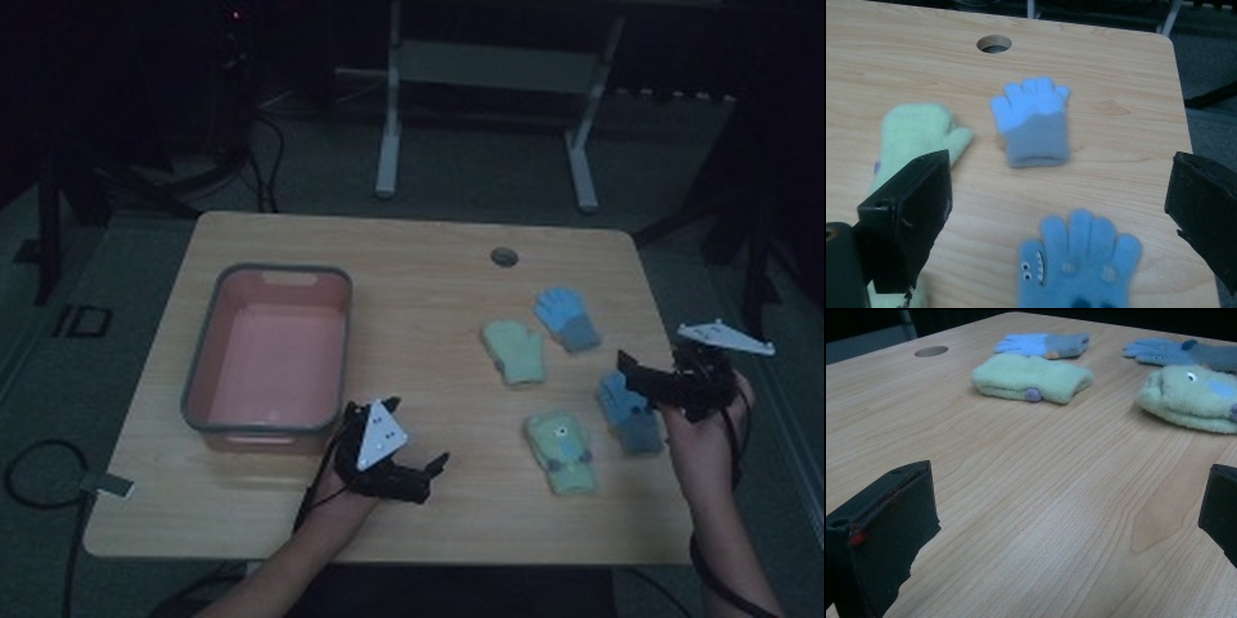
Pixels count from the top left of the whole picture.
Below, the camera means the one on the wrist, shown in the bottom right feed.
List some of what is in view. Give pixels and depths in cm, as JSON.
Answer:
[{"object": "plain green mitten", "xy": [1033, 375], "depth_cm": 27.0}, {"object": "grey cuff", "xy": [1068, 345], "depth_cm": 34.4}]

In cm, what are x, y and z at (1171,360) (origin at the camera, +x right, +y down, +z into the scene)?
(15.4, -11.5, 30.1)

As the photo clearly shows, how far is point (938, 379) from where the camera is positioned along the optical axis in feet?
1.09

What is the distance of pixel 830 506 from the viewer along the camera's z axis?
0.594ft

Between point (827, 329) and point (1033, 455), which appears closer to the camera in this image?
point (1033, 455)

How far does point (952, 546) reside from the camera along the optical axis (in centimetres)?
15.0

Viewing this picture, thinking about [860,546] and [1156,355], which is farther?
[1156,355]

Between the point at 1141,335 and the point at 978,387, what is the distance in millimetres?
278

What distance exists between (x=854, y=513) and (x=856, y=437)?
0.21 m

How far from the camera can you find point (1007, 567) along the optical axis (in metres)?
0.14

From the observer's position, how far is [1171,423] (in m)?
0.23

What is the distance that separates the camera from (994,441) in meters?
0.22

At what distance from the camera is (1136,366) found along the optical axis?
320 millimetres

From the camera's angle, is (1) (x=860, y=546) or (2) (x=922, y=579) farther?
(2) (x=922, y=579)

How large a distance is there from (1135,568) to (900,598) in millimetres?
111

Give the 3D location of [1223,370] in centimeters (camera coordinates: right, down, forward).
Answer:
(20.4, -9.9, 28.6)

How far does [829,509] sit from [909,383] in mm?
195

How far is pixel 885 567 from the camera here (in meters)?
0.07
